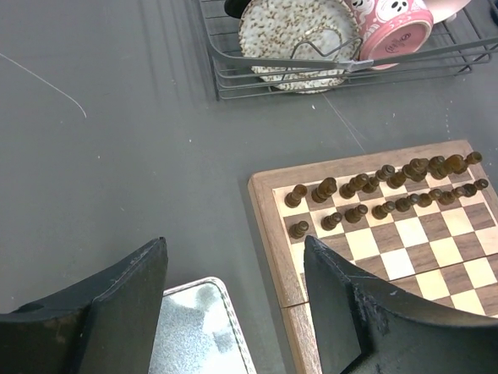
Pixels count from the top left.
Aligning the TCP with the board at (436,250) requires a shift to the right.
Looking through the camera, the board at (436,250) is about 35.6 centimeters away.
